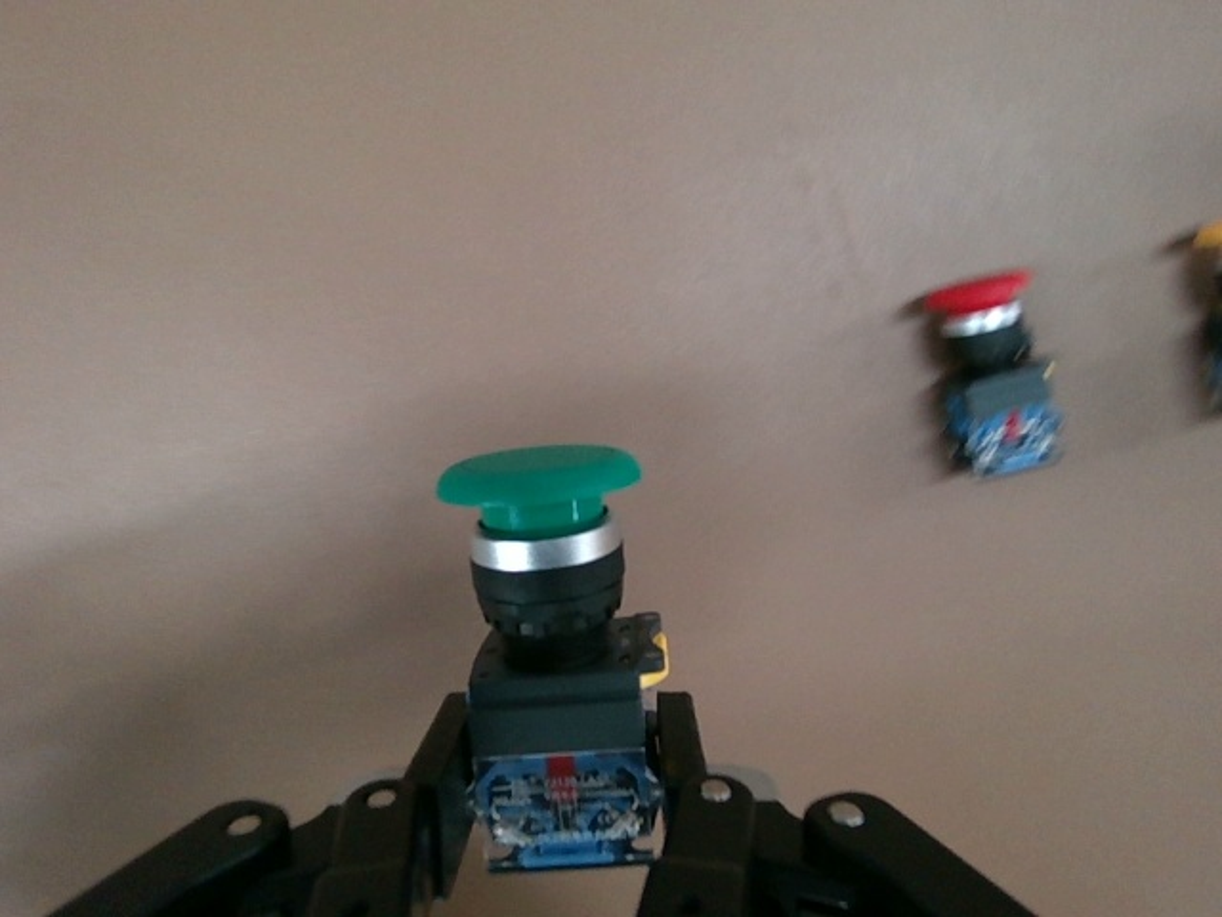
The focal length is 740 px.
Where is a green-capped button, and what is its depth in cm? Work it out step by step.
Position in the image: (541, 491)
Edge pixels: (444, 502), (632, 483)
Apparent size = sqrt((632 - 444)^2 + (502 - 483)^2) = 189 px
Physical size: about 3.5 cm
Depth = focal length * physical size / apparent size = 740 * 3.5 / 189 = 13.7 cm
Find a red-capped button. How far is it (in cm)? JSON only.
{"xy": [990, 291], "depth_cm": 27.9}
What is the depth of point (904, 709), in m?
0.341
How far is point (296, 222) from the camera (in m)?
0.319
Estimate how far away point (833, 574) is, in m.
0.331
